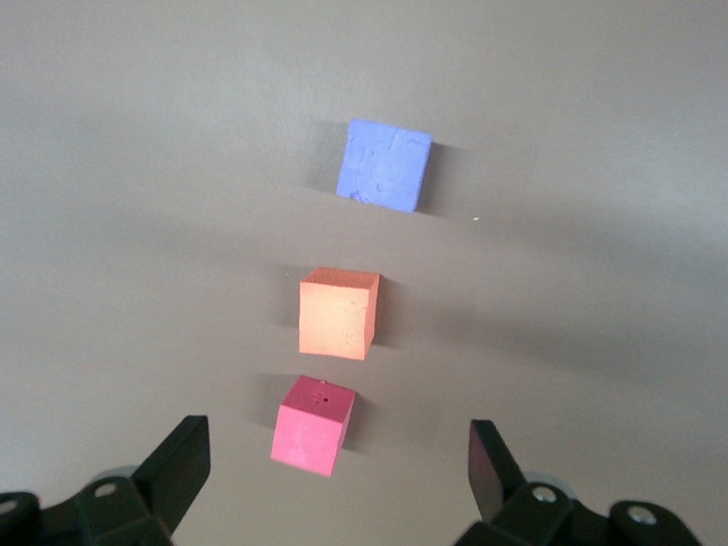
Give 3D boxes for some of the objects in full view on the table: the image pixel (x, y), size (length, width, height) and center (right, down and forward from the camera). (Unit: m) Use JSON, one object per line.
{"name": "orange cube", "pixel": [338, 307], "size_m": [0.064, 0.061, 0.060], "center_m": [-0.018, 0.031, 0.391]}
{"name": "pink cube", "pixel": [313, 418], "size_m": [0.064, 0.062, 0.058], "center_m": [-0.046, 0.143, 0.424]}

